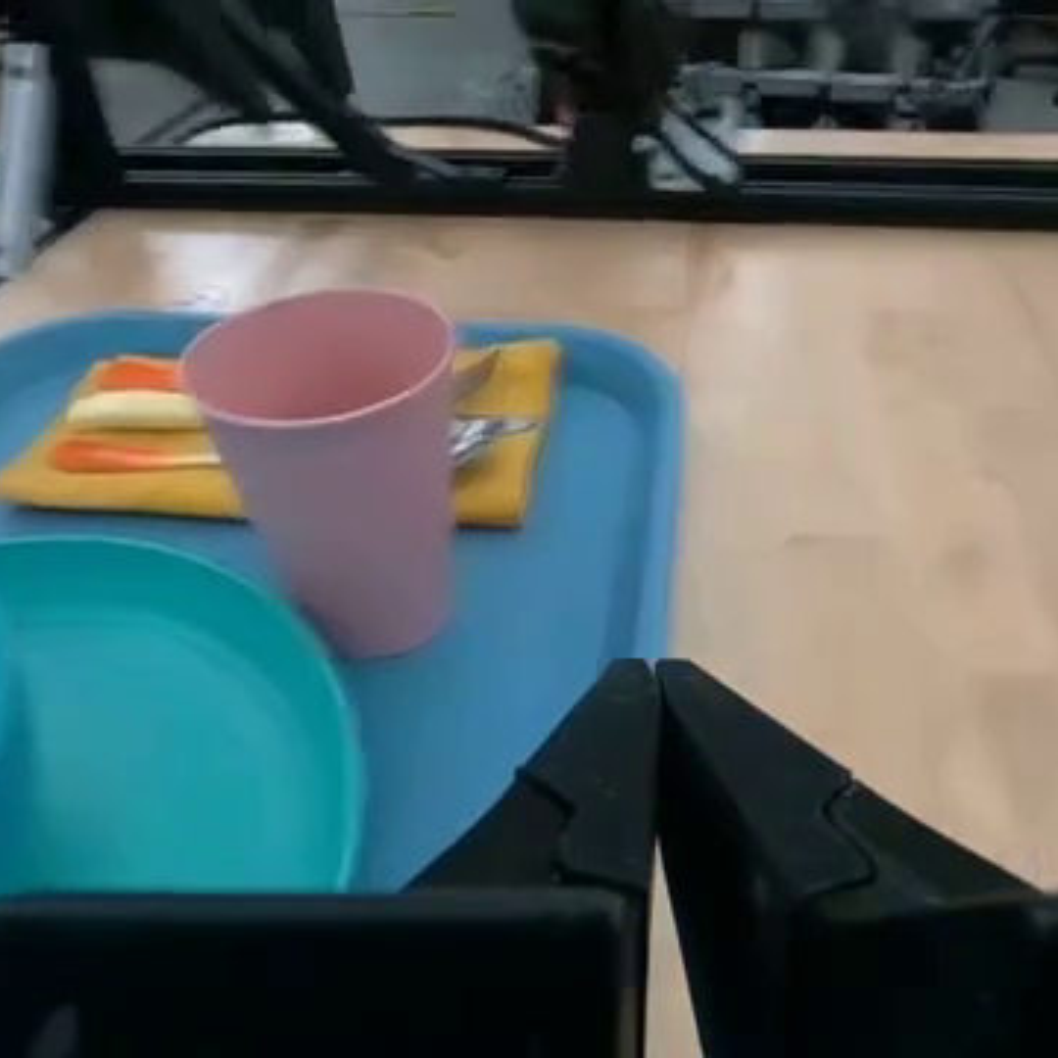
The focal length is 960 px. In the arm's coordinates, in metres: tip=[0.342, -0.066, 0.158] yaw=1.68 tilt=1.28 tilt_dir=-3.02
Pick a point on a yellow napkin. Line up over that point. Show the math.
Yellow napkin: pixel (504, 468)
Spot straight below the gripper: below the picture
Error right in the picture ≈ -0.036 m
Error up in the picture ≈ 0.259 m
Picture right, in the arm's axes = (cos(yaw), sin(yaw)) = (cos(1.68), sin(1.68)) = (-0.109, 0.994)
Picture up, in the arm's axes = (-sin(yaw), cos(yaw)) = (-0.994, -0.109)
Move = error right × picture right + error up × picture up = -0.036 × (-0.109, 0.994) + 0.259 × (-0.994, -0.109) = (-0.254, -0.064) m
Target = tip + move = (0.342, -0.066) + (-0.254, -0.064) = (0.088, -0.130) m
Length of the move = √((-0.254)² + (-0.064)²) = 0.262 m
Lined up before moving (within 0.02 m)? 0.262 ≥ 0.02, so no
